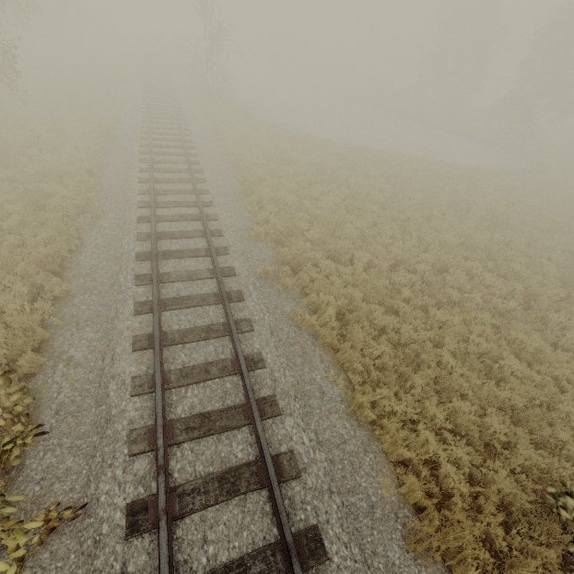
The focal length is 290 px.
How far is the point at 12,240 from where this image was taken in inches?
332

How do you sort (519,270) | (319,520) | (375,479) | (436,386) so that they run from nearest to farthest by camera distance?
(319,520)
(375,479)
(436,386)
(519,270)

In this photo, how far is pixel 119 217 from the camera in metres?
9.64

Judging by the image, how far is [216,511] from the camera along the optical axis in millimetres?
4195

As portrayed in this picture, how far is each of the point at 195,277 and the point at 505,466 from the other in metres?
7.88

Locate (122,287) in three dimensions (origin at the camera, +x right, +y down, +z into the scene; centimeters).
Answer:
(-401, 0, 723)

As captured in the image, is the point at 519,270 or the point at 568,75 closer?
the point at 519,270

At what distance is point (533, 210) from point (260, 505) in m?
19.7

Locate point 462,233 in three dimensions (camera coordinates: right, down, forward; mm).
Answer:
(7969, -2412, 13262)

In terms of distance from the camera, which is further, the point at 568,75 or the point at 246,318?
the point at 568,75

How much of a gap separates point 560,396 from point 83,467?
33.2ft

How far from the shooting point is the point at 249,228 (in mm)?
10345

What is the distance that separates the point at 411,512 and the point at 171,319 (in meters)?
5.82

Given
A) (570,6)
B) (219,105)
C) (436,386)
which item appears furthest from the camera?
(570,6)

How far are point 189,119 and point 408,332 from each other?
18.4m

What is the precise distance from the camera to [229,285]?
25.5 feet

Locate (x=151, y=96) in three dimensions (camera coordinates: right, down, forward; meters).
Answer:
(-9.72, -13.72, 21.49)

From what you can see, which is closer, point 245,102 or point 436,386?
point 436,386

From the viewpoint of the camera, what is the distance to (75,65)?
25.8 m

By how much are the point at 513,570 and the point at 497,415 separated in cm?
245

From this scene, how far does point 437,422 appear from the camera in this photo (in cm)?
589
